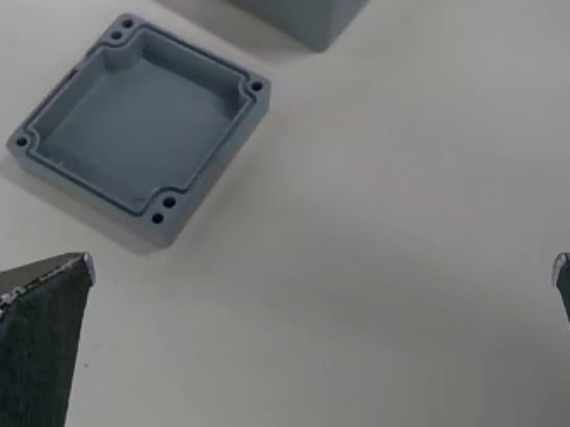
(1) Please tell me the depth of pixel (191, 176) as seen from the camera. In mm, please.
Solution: Approximately 248 mm.
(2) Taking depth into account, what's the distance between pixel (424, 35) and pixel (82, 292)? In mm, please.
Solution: Approximately 235 mm.
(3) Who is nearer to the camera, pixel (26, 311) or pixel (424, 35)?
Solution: Pixel (26, 311).
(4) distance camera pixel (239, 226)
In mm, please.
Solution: Approximately 252 mm.
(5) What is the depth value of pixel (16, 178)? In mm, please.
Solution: Approximately 258 mm.
